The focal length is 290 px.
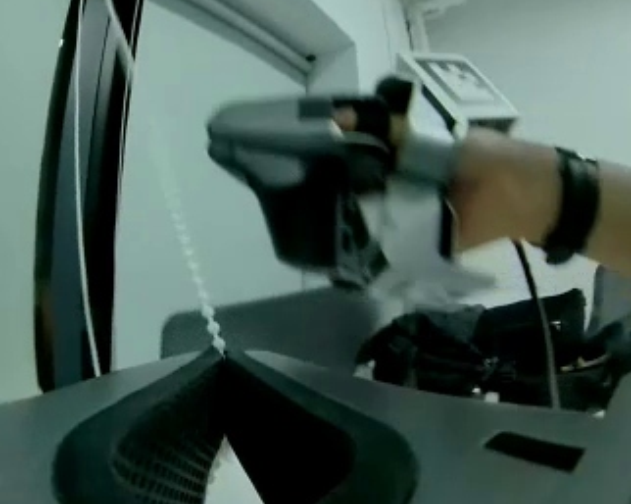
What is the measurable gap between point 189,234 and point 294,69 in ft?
2.458

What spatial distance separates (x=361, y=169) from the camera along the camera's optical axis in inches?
6.65

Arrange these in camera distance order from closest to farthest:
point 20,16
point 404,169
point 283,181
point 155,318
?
point 404,169 → point 283,181 → point 20,16 → point 155,318

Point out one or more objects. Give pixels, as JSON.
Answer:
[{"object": "bead chain", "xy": [208, 314]}]

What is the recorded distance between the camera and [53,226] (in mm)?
400

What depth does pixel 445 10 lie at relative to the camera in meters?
1.828

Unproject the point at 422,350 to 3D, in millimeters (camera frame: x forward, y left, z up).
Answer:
(623, -221, -199)

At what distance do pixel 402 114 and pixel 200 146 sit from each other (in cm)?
60.7

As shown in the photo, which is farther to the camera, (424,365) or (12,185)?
(424,365)

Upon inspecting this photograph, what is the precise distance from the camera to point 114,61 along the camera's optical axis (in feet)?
1.549

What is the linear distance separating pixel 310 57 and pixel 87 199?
3.120 feet

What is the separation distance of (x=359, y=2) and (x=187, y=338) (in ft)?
4.616

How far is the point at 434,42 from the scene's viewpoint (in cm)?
191.0

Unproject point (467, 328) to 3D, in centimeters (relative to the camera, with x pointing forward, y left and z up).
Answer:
(62.3, -31.6, -15.9)

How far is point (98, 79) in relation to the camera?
0.432 metres

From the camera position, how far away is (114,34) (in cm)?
46.2

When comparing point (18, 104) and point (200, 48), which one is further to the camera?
point (200, 48)

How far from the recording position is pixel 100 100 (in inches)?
17.98
